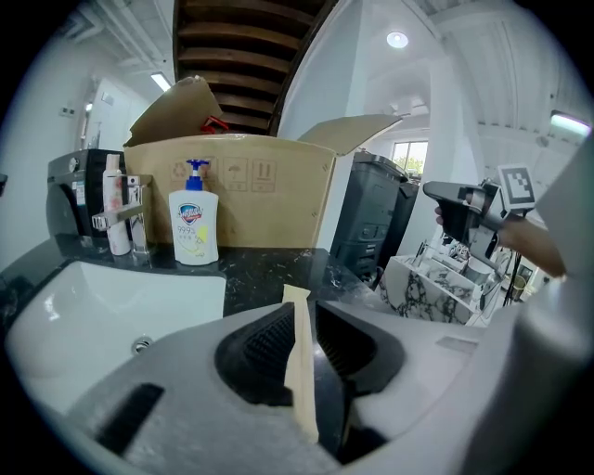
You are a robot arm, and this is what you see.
Question: Camera distance of the cardboard box seen at (250, 200) in cm?
Answer: About 30.0 cm.

Question: Any idea how far the cardboard box seen at (250, 200) is from the white soap bottle seen at (192, 228) in cm?
Answer: About 13.4 cm.

Question: Estimate depth: the desk seen at (270, 270). Measure in cm.
Answer: About 28.9 cm.

Question: What's the distance to the spot at (314, 172) from the camera position in cm?
Answer: About 30.7 cm.

Question: What depth would a depth sensor at the camera report for the white soap bottle seen at (192, 228) in cm?
Answer: About 21.6 cm.

Question: Could you check which is nearer to the camera, the spot at (183, 226) or the spot at (261, 247)?
Answer: The spot at (183, 226).

Question: For this image, determine the depth of the spot at (394, 149). Measure in cm.
Answer: About 477.5 cm.

